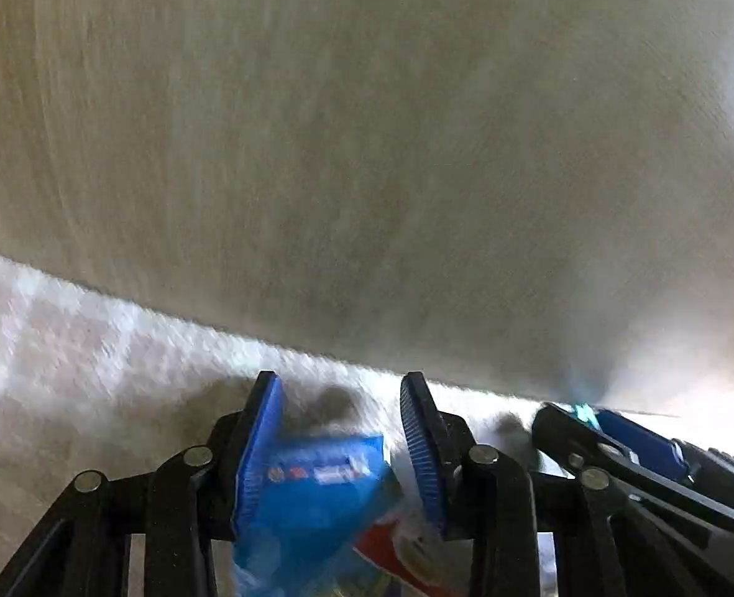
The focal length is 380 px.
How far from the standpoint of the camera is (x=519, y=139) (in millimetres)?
73

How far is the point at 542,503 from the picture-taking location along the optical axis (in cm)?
6.6

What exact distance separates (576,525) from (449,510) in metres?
0.027

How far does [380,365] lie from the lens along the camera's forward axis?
139 millimetres

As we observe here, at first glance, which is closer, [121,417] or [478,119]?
[478,119]

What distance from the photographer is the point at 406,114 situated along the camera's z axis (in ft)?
0.230

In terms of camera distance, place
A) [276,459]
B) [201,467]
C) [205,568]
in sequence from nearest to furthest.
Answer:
[205,568] < [201,467] < [276,459]

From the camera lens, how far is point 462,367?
5.53 inches

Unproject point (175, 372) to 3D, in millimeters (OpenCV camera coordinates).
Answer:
(-62, 24, 112)

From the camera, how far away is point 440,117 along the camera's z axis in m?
0.070

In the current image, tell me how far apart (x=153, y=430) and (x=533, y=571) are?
10.8 centimetres

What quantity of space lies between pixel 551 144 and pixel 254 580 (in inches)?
5.07

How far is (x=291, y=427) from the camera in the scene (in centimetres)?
11.7

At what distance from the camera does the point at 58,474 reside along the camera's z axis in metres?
0.083

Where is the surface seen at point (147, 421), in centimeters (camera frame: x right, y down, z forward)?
(-6.8, 4.0, 10.1)

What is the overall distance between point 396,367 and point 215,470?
3.25 inches

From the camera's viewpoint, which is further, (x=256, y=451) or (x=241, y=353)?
(x=241, y=353)

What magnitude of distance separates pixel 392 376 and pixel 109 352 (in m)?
0.101

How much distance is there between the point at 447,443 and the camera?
81 millimetres

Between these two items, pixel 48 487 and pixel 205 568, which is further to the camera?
pixel 48 487

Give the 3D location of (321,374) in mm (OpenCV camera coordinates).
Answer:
(-16, 26, 129)

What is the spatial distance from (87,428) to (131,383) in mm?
22

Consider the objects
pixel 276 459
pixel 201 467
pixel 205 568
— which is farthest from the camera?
pixel 276 459
